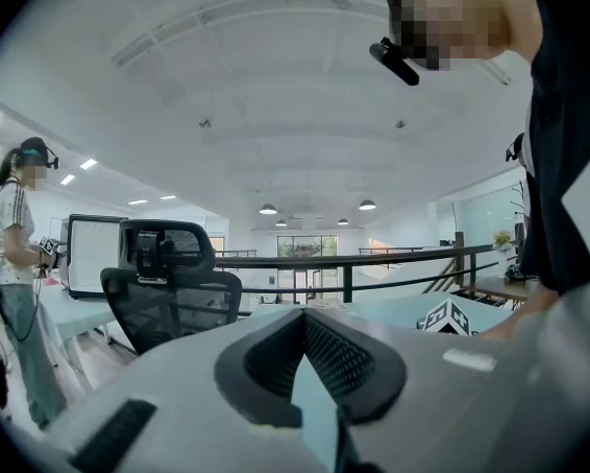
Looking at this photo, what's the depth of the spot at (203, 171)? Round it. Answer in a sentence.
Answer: Relative to the camera, the spot at (203, 171) sits at a depth of 12 ft.
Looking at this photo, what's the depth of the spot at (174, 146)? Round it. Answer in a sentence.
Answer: Relative to the camera, the spot at (174, 146) sits at a depth of 8 ft.
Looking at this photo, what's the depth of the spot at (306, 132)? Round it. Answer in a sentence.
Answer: Relative to the camera, the spot at (306, 132) sits at a depth of 11 ft.
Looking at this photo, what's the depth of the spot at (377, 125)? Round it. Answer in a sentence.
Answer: Relative to the camera, the spot at (377, 125) sits at a depth of 9 ft.
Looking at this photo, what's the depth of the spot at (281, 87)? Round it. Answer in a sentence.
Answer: Relative to the camera, the spot at (281, 87) sits at a depth of 7 ft.
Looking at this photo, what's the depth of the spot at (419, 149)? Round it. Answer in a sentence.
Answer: Relative to the camera, the spot at (419, 149) sits at a depth of 11 ft.
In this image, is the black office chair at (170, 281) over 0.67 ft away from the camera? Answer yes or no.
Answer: yes
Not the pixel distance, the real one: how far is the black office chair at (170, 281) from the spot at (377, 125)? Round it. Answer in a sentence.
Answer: The estimated distance from the spot at (377, 125) to the black office chair at (170, 281) is 14 ft.
